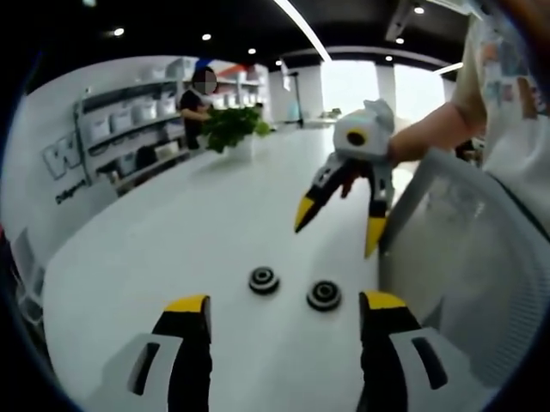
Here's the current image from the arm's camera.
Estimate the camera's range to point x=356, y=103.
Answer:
~4.16 metres
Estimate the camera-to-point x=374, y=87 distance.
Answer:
~3.73 metres
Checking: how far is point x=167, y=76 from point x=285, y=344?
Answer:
~3.16 metres
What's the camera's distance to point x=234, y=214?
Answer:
~0.44 metres
